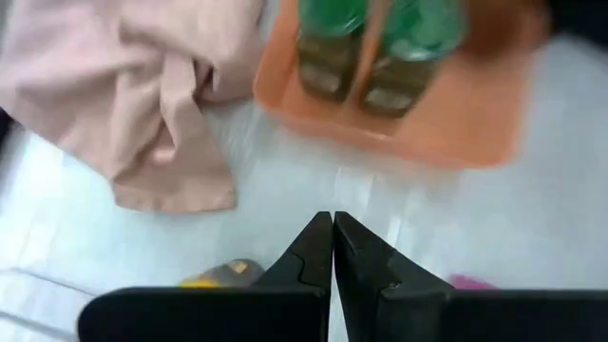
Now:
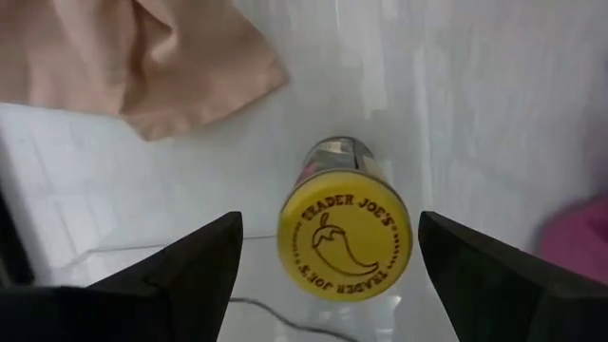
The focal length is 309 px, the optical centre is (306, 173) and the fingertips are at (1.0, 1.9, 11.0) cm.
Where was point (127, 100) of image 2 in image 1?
[122, 174]
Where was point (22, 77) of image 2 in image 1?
[63, 126]
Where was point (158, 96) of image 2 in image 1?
[143, 179]
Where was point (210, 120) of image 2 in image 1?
[169, 209]
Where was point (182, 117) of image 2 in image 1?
[151, 200]
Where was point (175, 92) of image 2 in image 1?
[156, 182]
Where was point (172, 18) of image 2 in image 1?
[178, 141]
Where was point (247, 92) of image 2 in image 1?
[203, 203]
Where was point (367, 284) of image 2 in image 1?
out of view
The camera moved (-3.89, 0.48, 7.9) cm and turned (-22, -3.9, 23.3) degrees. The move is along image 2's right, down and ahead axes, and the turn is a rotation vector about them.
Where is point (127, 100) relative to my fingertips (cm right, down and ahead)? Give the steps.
In image 1: (122, 174)
Lens distortion: small, but the parallax is too slight for a reliable depth
Estimated depth ≈ 18.3 cm
Right of the camera = (x - centre x) × depth / focal length = (127 - 306) × 18.3 / 309 = -10.6 cm
Down from the camera = (y - centre y) × depth / focal length = (100 - 173) × 18.3 / 309 = -4.3 cm
Offset = (right, down, depth) - fingertips = (-10.6, -4.3, 18.3) - (1.0, 1.9, 11.0) = (-11.6, -6.2, 7.3) cm
Between the fingers? no
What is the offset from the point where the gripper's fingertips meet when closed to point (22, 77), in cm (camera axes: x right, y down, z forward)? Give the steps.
In image 1: (63, 126)
Lens distortion: small
Corrected for the turn = (63, 126) rotated by (22, 3.9, -23.3) degrees = (57, 106)
Disparity in x = 57 - 22 = 35 px
Pixels from centre = 57 - 306 = -249 px
Depth = (focal length × move right - pixels from centre × move ahead) / disparity = (309 × (-3.89) - (-249) × 7.9) / 35 = (-1202.01 - (-1967.1)) / 35 = 765.09 / 35 = 21.9 cm
Right of the camera ≈ -20.4 cm
Down from the camera ≈ -7.0 cm
Offset = (right, down, depth) - fingertips = (-20.4, -7.0, 21.9) - (1.0, 1.9, 11.0) = (-21.4, -8.9, 10.9) cm
Between the fingers? no
